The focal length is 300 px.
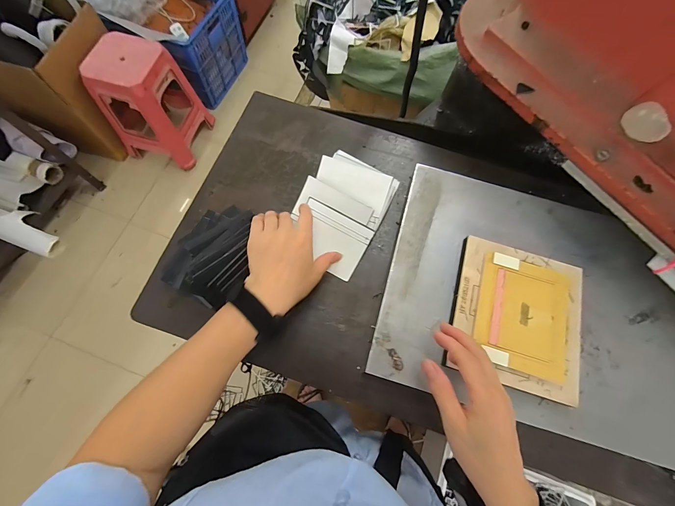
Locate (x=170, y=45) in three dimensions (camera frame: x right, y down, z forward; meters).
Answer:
(-0.752, -0.935, 1.366)

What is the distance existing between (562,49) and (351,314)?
464mm

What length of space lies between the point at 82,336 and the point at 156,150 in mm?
971

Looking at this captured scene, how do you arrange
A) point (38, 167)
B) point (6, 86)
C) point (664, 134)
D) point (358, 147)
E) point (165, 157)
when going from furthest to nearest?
1. point (165, 157)
2. point (38, 167)
3. point (6, 86)
4. point (358, 147)
5. point (664, 134)

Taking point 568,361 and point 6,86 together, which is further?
point 6,86

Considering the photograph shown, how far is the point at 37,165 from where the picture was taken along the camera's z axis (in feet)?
4.252

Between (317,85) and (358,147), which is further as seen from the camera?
(317,85)

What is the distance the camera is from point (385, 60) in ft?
2.860

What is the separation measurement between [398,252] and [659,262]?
0.317 metres

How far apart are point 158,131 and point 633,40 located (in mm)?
1678

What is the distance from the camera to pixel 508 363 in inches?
14.35

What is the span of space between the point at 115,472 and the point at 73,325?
56.15 inches

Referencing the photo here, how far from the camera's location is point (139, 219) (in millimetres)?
1446

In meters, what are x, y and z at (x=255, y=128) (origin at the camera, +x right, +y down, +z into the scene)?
(-0.141, -0.214, 0.523)

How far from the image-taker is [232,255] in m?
0.392

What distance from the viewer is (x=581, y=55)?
1.331 ft

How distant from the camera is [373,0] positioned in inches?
37.05

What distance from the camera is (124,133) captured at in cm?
148.5

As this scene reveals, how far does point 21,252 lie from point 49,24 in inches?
36.62

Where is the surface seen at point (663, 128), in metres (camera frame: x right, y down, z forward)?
(0.375, -0.143, 0.348)

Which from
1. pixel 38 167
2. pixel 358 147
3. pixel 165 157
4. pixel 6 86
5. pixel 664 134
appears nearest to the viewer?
pixel 664 134

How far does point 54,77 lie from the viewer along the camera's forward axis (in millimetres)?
1206
